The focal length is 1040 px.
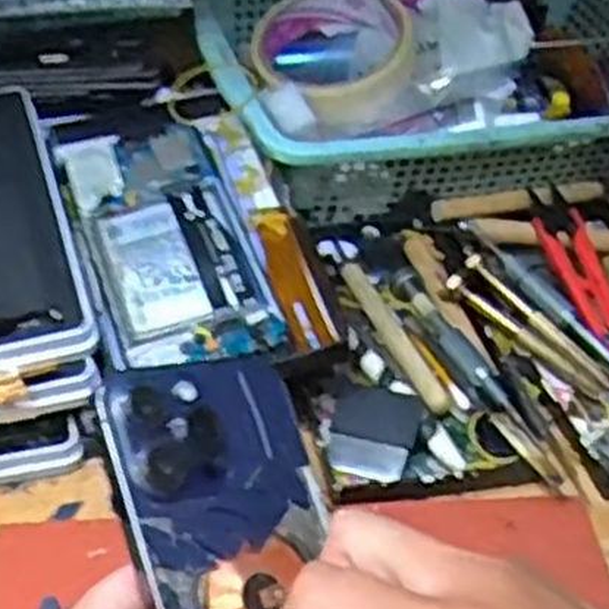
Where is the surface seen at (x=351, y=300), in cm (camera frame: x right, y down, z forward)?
(2.4, -0.2, 52.3)

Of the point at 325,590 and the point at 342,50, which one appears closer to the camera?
the point at 325,590

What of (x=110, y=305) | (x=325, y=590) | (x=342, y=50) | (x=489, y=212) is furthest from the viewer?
(x=342, y=50)

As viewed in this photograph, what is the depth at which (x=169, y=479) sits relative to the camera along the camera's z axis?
31.0 cm

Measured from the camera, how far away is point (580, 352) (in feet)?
1.646

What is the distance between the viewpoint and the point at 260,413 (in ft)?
1.144

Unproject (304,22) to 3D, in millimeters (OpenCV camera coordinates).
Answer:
(0, -168, 630)

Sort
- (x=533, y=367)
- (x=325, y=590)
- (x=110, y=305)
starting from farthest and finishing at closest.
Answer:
(x=533, y=367), (x=110, y=305), (x=325, y=590)

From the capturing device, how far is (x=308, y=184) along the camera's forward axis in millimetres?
528

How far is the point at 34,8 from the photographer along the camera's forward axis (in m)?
0.519

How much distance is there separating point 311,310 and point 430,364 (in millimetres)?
66

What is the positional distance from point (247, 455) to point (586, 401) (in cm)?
22.0

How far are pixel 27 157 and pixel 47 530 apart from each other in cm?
18.4

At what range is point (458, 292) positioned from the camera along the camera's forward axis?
1.696 feet

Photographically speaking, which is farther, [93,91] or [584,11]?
[584,11]

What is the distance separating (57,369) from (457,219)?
23.6 cm

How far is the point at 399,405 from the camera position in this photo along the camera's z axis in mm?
461

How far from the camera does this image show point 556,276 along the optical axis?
533 mm

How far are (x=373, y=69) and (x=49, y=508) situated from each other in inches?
13.03

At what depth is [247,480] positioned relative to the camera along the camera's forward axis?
0.332 meters

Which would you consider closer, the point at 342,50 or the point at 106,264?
the point at 106,264

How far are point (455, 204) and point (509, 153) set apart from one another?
39 millimetres

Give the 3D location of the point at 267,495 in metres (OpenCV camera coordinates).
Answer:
(-0.012, 0.062, 0.335)
